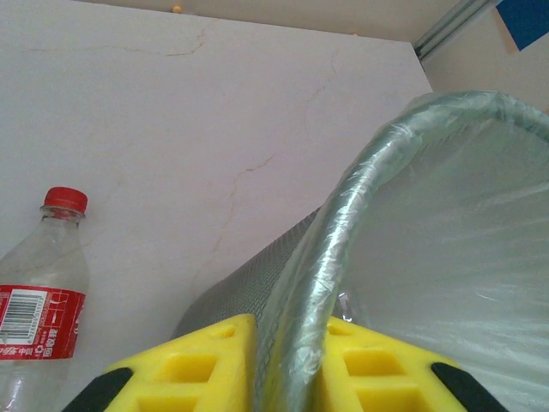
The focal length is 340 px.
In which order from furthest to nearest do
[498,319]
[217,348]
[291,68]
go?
[291,68] > [498,319] > [217,348]

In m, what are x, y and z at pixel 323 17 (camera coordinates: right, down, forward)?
(0.082, -0.314, 0.560)

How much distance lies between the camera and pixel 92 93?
13.72 inches

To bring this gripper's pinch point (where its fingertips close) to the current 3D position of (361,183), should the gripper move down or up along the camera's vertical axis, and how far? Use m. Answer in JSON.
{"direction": "up", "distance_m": 0.041}

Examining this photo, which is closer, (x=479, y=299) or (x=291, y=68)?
(x=479, y=299)

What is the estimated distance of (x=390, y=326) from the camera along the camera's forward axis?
0.729 feet

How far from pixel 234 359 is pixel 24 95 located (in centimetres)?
36.6

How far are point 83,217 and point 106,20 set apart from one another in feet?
0.82

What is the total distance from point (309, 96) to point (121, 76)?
25.3 cm

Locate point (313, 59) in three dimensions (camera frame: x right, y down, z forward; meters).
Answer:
(0.060, -0.228, 0.527)

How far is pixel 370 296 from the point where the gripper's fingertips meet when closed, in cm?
14.5

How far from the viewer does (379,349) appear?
70 millimetres

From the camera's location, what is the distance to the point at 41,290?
22.4cm

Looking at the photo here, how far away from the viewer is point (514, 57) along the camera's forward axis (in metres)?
0.60

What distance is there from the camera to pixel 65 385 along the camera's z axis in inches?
10.28

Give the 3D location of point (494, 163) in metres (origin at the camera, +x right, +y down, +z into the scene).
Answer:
(0.111, -0.021, 0.169)

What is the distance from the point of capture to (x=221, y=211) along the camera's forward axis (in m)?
0.37

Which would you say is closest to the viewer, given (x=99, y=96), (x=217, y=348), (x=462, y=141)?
(x=217, y=348)

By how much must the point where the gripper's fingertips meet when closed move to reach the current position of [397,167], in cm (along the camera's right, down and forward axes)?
(3.9, -4.7, 1.8)

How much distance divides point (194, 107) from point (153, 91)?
0.156 feet

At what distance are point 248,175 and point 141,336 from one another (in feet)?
0.67

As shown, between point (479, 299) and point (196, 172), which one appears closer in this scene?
point (479, 299)

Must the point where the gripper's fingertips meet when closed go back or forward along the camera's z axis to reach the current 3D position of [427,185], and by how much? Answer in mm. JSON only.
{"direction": "forward", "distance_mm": 83}

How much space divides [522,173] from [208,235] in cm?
27.3

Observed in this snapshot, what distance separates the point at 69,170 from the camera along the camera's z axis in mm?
314

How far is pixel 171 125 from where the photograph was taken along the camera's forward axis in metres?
0.38

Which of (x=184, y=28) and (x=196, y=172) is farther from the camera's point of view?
(x=184, y=28)
